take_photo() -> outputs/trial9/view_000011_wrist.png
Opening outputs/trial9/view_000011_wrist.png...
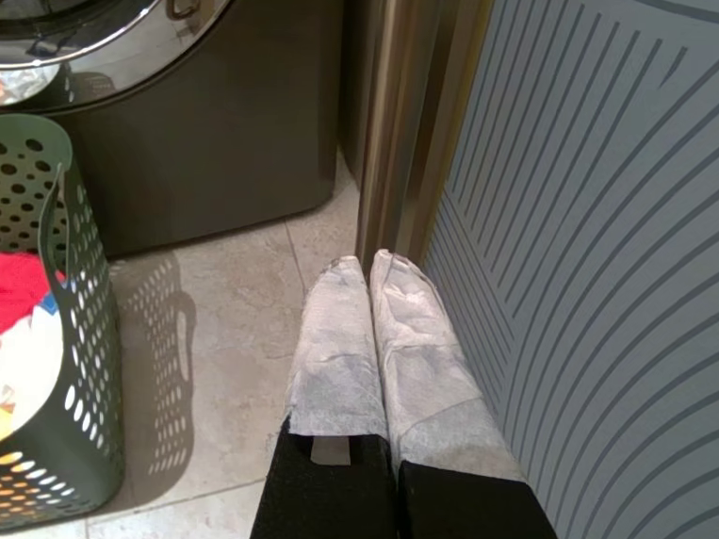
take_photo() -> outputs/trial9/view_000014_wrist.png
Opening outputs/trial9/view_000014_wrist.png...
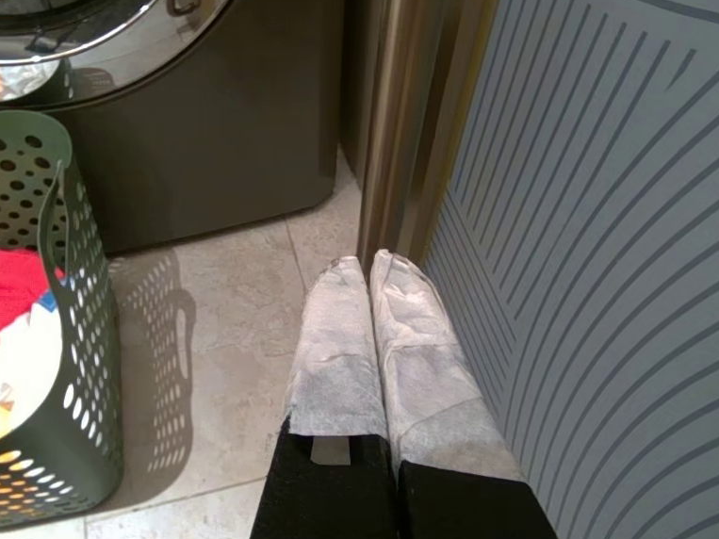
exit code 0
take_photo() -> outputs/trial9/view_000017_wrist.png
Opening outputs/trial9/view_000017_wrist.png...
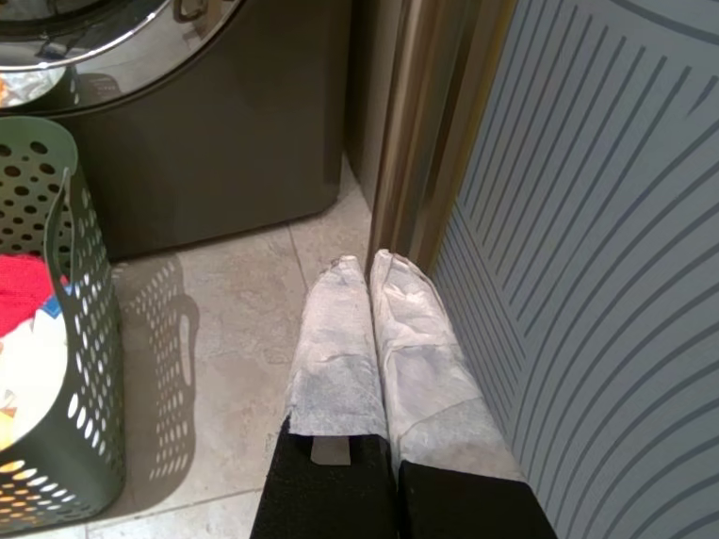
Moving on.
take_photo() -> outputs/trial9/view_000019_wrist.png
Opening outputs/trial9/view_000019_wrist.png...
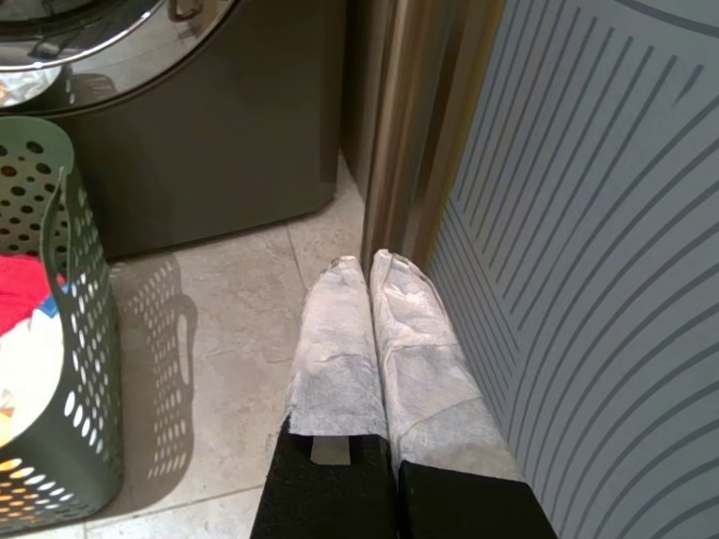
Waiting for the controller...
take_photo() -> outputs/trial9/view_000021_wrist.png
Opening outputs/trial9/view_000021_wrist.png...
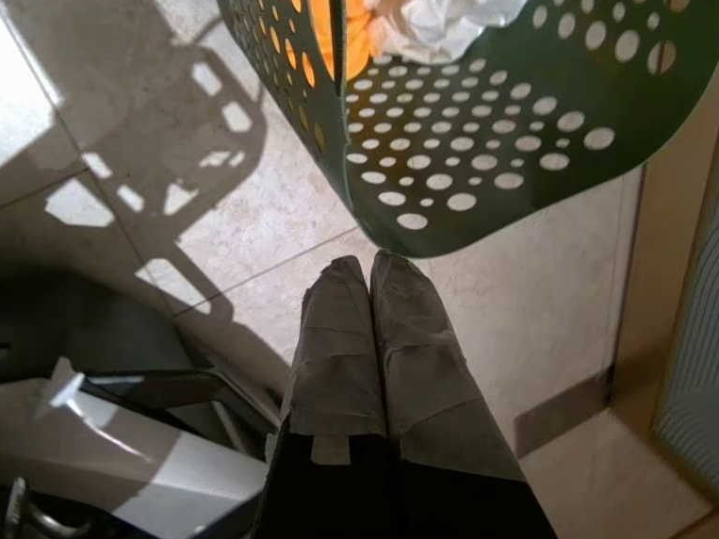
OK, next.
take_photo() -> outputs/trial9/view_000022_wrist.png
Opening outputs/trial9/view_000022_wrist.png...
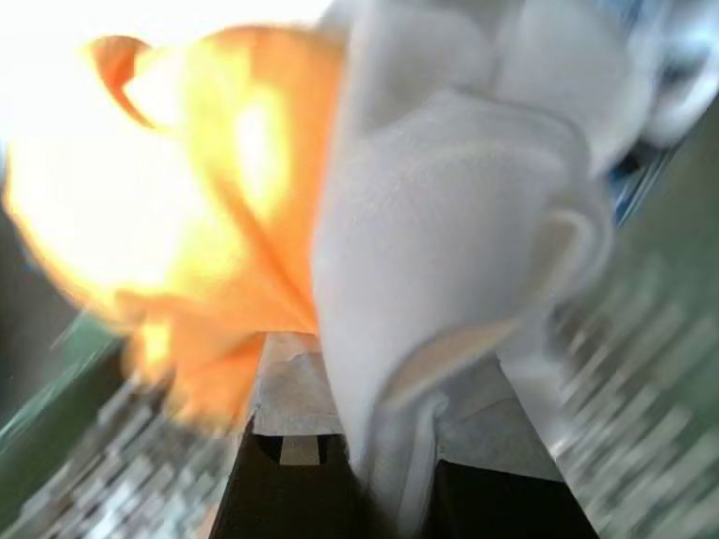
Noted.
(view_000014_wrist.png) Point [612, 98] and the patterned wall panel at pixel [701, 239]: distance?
Approx. 2.7 in.
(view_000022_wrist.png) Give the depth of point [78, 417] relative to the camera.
Approx. 21.3 in.
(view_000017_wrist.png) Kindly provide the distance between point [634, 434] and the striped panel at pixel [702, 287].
Approx. 3.3 in.
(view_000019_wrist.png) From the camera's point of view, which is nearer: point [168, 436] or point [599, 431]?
Point [599, 431].
